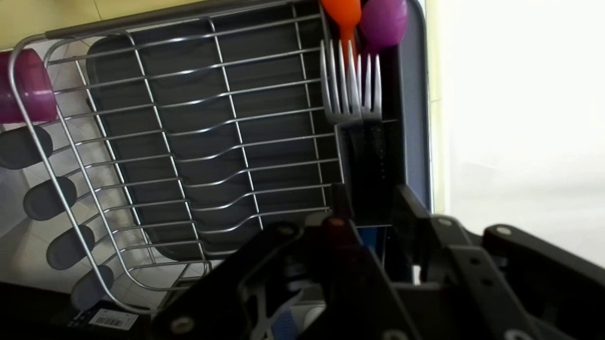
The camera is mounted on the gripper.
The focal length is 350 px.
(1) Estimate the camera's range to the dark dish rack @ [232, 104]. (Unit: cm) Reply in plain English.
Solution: 38.9 cm from the camera.
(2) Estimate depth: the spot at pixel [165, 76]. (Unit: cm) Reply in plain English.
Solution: The spot at pixel [165, 76] sits about 35.0 cm away.
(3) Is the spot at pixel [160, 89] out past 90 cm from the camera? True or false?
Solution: false
